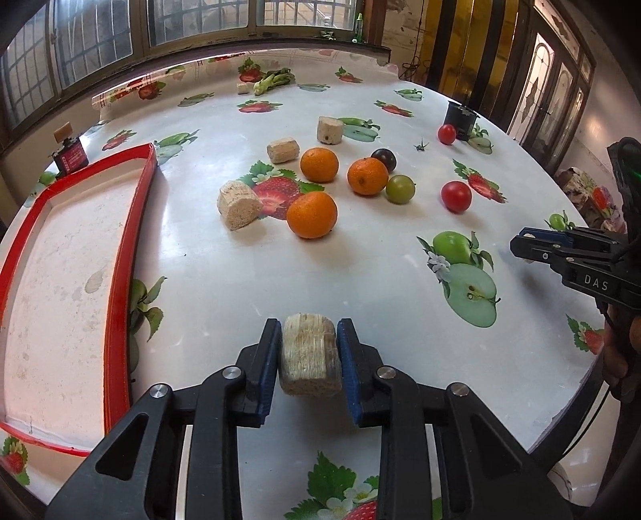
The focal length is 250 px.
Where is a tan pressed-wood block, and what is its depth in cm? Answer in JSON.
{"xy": [311, 360], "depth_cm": 9.6}
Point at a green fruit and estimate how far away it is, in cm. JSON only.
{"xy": [400, 189], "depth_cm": 20.0}
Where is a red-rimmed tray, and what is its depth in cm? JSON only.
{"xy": [120, 260], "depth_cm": 12.8}
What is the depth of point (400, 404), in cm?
6.3
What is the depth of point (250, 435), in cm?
10.1
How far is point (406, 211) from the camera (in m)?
0.206
